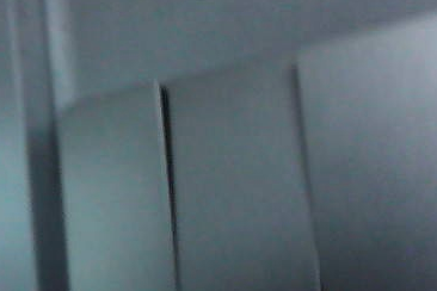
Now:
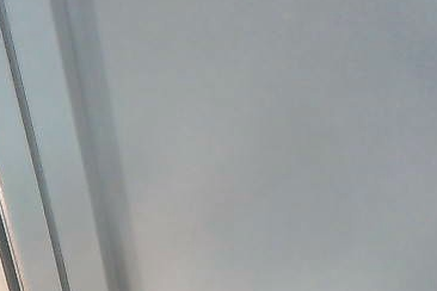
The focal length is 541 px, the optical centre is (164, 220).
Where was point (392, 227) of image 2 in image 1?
out of view
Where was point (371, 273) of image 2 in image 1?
out of view
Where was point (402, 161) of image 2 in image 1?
out of view
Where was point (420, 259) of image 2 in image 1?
out of view
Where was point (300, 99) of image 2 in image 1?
out of view
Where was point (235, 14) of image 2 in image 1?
out of view
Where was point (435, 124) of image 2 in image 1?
out of view
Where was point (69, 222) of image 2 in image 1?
out of view
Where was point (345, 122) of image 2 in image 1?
out of view
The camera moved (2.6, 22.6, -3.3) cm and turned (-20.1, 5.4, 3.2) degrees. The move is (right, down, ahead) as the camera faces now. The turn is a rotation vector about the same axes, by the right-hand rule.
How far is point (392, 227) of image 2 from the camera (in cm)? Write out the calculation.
Match in image 1: out of view, so can't triangulate
Depth ≈ 22.7 cm
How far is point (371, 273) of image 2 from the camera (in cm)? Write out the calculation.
Match in image 1: out of view, so can't triangulate
Depth ≈ 23.8 cm
